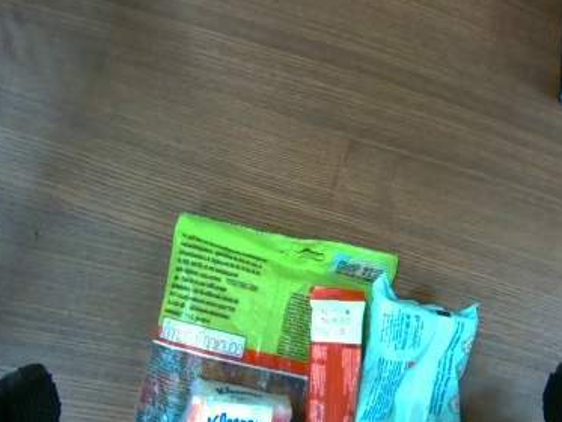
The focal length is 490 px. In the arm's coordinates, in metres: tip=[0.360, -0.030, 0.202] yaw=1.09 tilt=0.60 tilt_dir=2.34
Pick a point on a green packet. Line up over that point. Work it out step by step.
Green packet: pixel (244, 270)
Going straight down, the gripper lands at: (230, 312)
Error right in the image ≈ 0.008 m
Error up in the image ≈ 0.024 m
Image right, in the arm's axes = (cos(yaw), sin(yaw)) = (cos(1.09), sin(1.09)) = (0.462, 0.887)
Image up, in the arm's axes = (-sin(yaw), cos(yaw)) = (-0.887, 0.462)
Move = error right * image right + error up * image up = 0.008 * (0.462, 0.887) + 0.024 * (-0.887, 0.462) = (-0.018, 0.018) m
Target = tip + move = (0.360, -0.030) + (-0.018, 0.018) = (0.342, -0.012) m
Distance to move = sqrt((-0.018)^2 + 0.018^2) = 0.025 m
Lined up already (within 0.02 m)? 0.025 >= 0.02, so no
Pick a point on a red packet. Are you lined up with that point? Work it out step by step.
Red packet: pixel (338, 305)
Going straight down, the gripper lands at: (230, 312)
Error right in the image ≈ 0.063 m
Error up in the image ≈ 0.005 m
Image right, in the arm's axes = (cos(yaw), sin(yaw)) = (cos(1.09), sin(1.09)) = (0.462, 0.887)
Image up, in the arm's axes = (-sin(yaw), cos(yaw)) = (-0.887, 0.462)
Move = error right * image right + error up * image up = 0.063 * (0.462, 0.887) + 0.005 * (-0.887, 0.462) = (0.025, 0.058) m
Target = tip + move = (0.360, -0.030) + (0.025, 0.058) = (0.385, 0.028) m
Distance to move = sqrt(0.025^2 + 0.058^2) = 0.063 m
Lined up (within 0.02 m)? 0.063 >= 0.02, so no
